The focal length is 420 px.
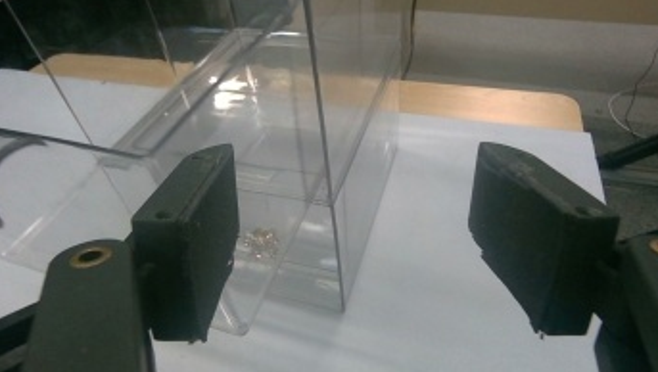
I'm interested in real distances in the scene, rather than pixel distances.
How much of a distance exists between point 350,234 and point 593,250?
7.82 inches

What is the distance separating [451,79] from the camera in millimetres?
1821

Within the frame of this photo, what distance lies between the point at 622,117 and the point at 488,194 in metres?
1.845

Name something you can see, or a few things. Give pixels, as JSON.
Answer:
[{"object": "box", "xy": [236, 71]}]

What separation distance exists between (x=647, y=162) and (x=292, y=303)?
1.562 meters

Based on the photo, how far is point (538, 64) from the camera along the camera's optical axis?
168.2cm

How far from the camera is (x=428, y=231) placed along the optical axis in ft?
1.113

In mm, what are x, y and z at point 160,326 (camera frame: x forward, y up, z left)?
(75, -25, 30)

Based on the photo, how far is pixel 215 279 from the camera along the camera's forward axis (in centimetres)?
8.6

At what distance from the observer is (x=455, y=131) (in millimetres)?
426

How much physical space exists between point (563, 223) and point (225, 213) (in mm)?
67

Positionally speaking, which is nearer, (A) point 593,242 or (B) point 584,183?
(A) point 593,242

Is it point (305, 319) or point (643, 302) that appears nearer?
point (643, 302)

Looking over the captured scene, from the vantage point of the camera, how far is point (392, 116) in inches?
13.63

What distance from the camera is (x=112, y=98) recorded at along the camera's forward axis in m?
0.241

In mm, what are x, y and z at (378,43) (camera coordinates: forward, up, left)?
(257, 89, -31)

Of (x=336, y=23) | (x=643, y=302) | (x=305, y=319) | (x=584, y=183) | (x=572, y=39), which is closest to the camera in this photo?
(x=643, y=302)

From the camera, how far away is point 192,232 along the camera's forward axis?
2.90 inches
